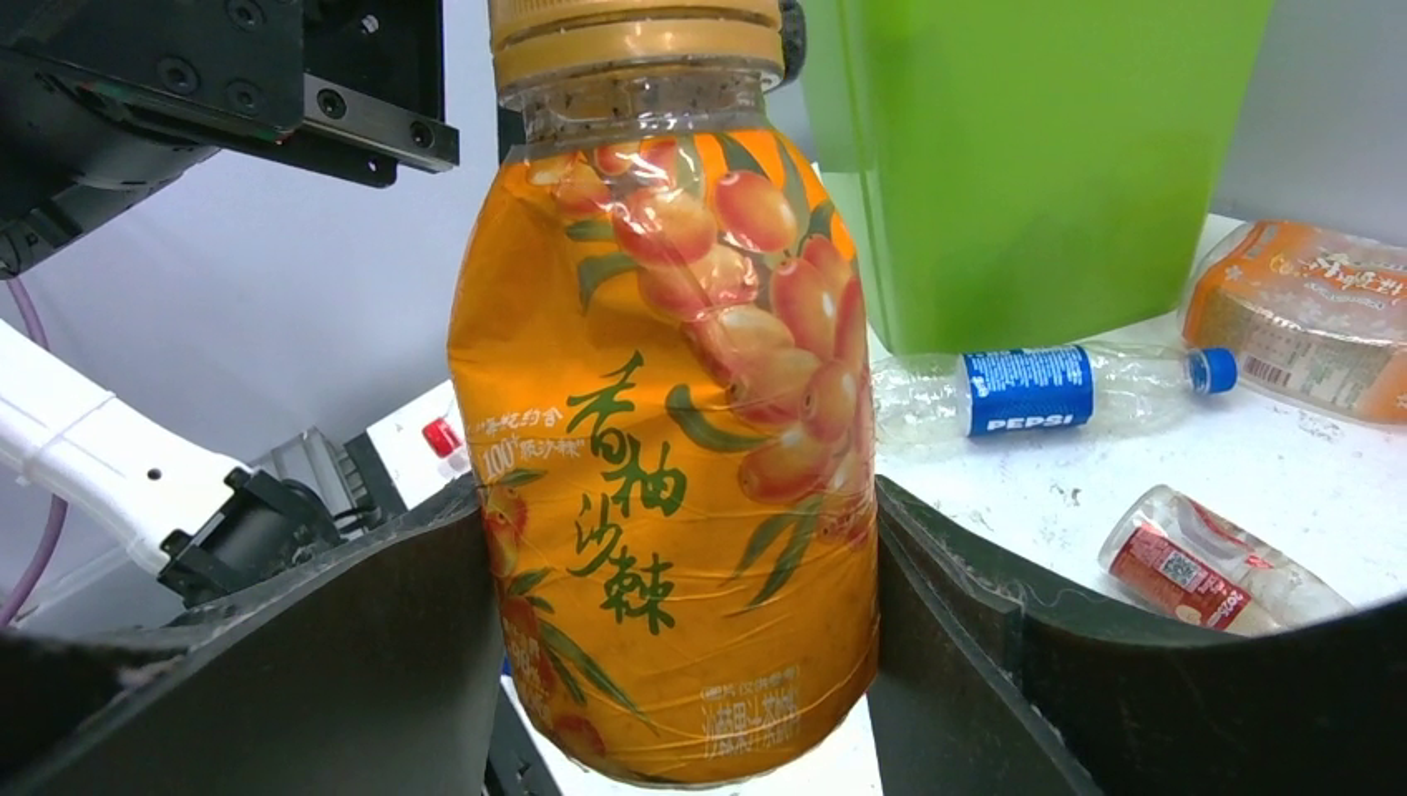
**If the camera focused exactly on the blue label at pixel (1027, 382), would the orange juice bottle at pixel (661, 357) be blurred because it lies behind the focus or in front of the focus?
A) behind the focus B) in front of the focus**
B

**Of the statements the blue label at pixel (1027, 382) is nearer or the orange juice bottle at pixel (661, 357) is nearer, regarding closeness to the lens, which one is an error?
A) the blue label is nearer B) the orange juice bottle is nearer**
A

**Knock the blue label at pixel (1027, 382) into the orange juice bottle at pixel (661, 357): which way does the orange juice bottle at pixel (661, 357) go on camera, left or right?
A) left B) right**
A

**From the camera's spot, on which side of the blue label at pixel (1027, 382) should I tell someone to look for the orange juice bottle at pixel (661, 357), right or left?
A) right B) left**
B

